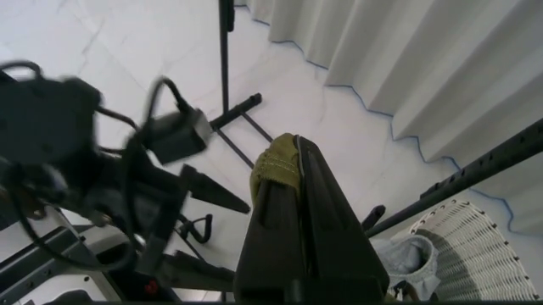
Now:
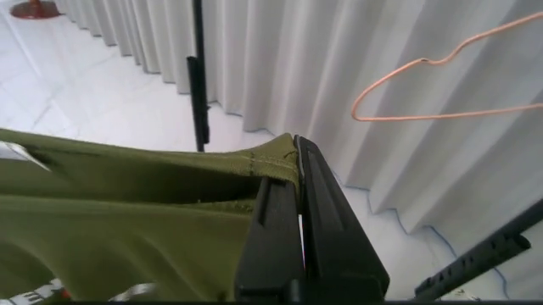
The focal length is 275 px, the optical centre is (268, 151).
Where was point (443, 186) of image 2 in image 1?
[474, 114]
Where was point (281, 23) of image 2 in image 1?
out of view
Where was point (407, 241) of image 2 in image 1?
[422, 170]
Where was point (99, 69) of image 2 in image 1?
out of view
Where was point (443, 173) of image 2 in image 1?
[478, 99]
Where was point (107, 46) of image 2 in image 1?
out of view
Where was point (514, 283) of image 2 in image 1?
[521, 220]
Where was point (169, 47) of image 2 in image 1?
out of view
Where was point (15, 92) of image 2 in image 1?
out of view
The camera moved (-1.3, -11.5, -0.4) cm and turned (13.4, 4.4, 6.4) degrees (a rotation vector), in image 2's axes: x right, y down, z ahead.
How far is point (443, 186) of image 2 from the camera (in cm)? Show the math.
Match in image 1: (474, 114)
Lens distortion: too large to triangulate
Estimated depth ~ 106.6 cm
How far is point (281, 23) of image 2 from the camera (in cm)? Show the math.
Match in image 1: out of view, so can't triangulate
Estimated depth ~ 119.0 cm
